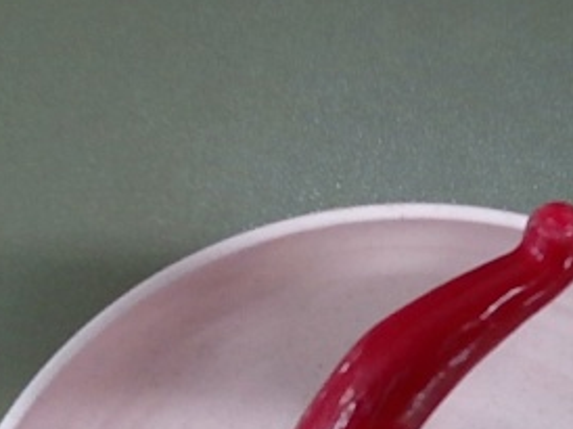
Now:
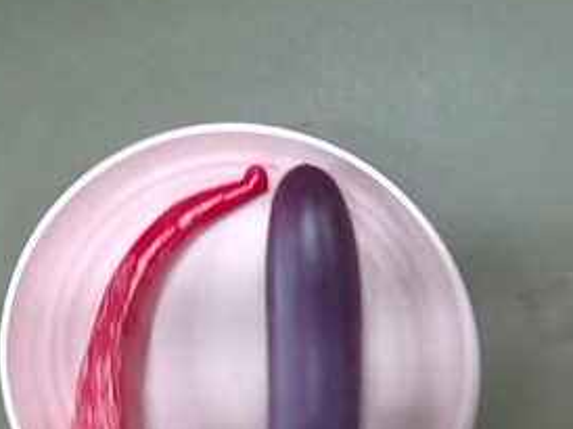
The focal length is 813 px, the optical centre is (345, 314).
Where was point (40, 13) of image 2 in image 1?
out of view
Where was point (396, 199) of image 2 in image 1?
out of view
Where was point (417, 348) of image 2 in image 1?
out of view
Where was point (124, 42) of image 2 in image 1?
[357, 11]
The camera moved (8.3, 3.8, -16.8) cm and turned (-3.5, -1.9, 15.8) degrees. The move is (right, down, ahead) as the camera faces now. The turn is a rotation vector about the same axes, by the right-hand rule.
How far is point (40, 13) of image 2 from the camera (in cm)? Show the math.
In image 1: out of view, so can't triangulate
Depth by eye ≈ 34.6 cm
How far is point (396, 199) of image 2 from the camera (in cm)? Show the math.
In image 1: out of view, so can't triangulate
Depth by eye ≈ 32.8 cm
